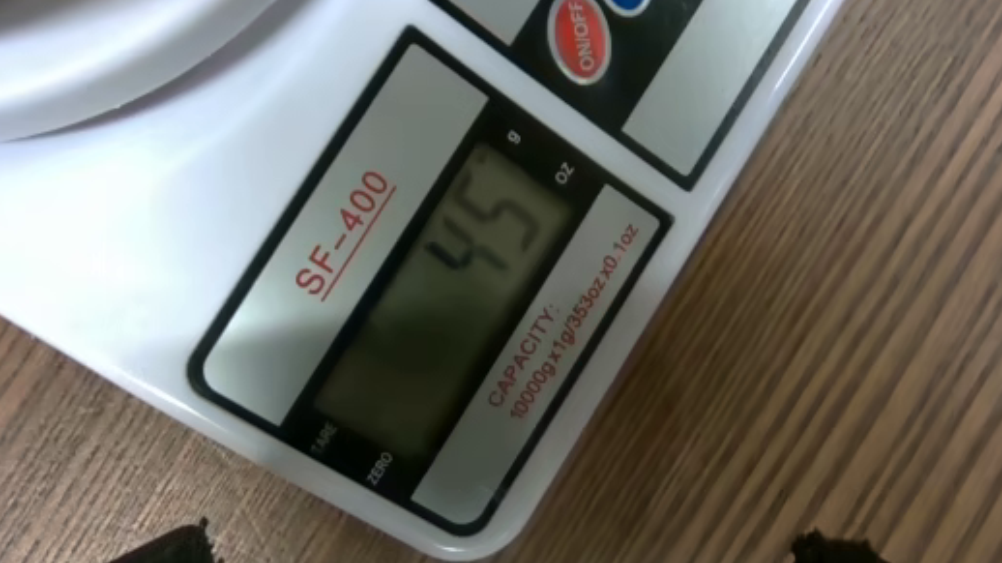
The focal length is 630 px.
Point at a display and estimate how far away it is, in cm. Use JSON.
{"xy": [428, 339], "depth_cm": 10.6}
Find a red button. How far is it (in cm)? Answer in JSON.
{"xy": [579, 33], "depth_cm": 10.7}
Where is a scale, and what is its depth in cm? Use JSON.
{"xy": [351, 246], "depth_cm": 10.2}
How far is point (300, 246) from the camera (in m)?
0.100
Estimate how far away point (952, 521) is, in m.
0.137
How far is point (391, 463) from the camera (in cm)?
10.6
